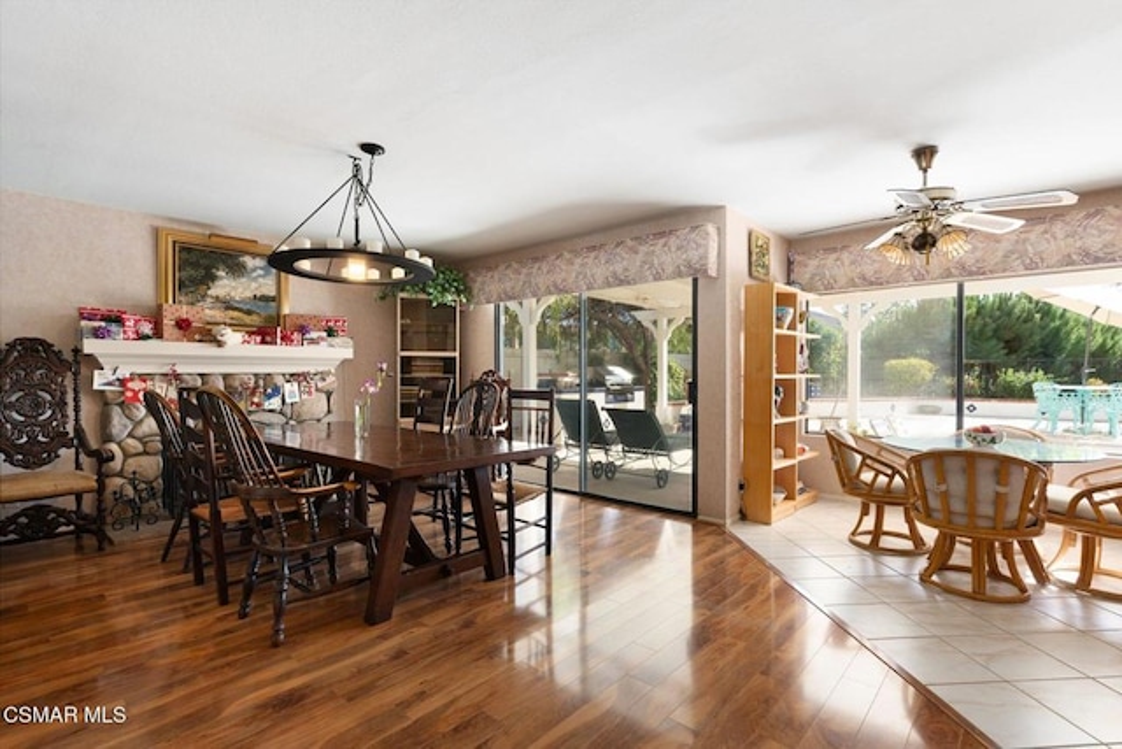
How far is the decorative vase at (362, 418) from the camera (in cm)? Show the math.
Endpoints: (361, 399), (363, 438)
Actual size ≈ 25.5 cm
Size in the image = √((363 − 361)² + (438 − 399)²) = 39 px
Focal length ≈ 560 px
Depth = focal length × actual size / size in the image = 560 × 25.5 / 39 = 366.2 cm
